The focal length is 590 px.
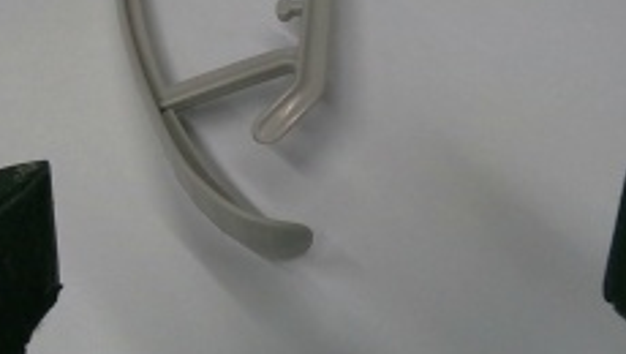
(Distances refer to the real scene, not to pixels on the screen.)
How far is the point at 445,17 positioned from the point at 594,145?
7.2 centimetres

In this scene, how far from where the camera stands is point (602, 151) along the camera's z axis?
0.643ft

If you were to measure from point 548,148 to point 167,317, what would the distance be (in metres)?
0.132

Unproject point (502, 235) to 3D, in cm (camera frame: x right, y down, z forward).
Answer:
(5.6, 1.7, 18.3)

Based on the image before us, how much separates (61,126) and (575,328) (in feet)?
0.586

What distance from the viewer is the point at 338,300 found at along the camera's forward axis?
0.175 metres

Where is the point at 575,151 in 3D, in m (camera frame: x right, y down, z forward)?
(0.084, -0.009, 0.196)

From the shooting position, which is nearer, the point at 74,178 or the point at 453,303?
the point at 453,303

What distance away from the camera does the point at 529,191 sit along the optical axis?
190 millimetres

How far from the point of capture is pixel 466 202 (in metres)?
0.189

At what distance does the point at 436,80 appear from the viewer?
21.4 cm

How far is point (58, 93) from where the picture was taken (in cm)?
21.8

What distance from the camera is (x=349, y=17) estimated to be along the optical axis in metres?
0.231

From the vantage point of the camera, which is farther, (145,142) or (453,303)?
(145,142)

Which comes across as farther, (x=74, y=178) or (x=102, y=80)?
(x=102, y=80)

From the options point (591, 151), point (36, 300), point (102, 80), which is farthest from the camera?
point (102, 80)

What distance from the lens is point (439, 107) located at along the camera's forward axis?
20.7 cm

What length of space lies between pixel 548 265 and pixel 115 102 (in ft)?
0.510

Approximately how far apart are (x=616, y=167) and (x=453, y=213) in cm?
5.5

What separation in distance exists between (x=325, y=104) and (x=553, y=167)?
3.05 inches

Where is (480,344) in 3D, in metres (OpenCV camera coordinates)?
(0.045, 0.045, 0.167)

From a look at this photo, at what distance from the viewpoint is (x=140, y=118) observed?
0.211 meters

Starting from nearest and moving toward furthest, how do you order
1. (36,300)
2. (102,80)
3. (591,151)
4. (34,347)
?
1. (36,300)
2. (34,347)
3. (591,151)
4. (102,80)
